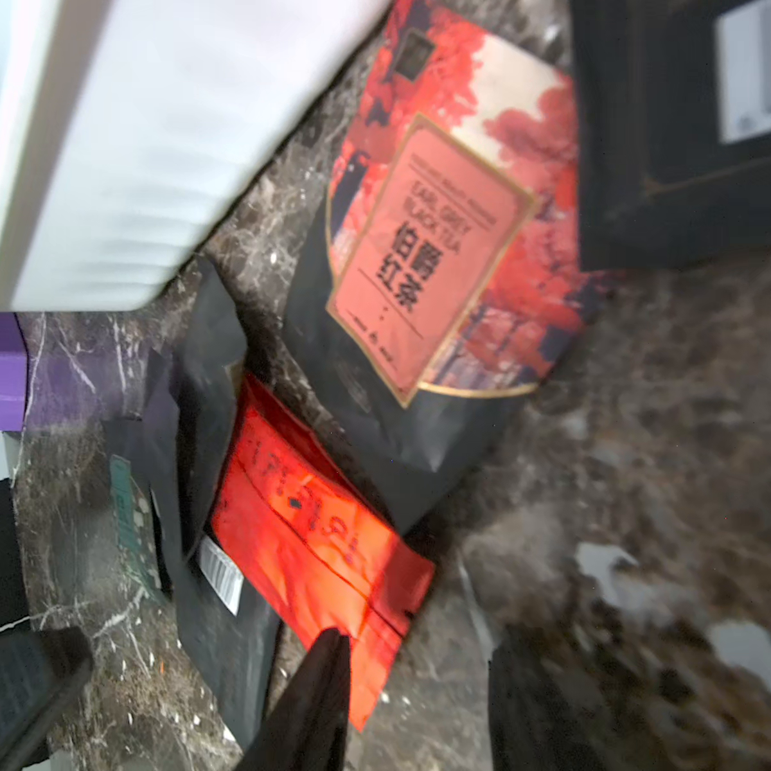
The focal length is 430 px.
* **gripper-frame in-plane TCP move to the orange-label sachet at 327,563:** 23 mm left / 0 mm up
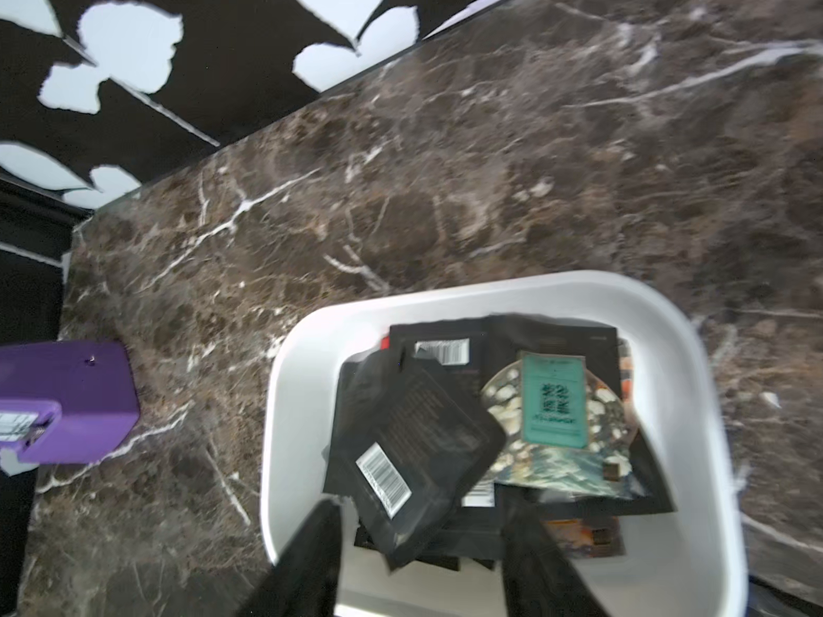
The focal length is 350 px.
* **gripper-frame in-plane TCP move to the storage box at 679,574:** 123 mm right / 89 mm down
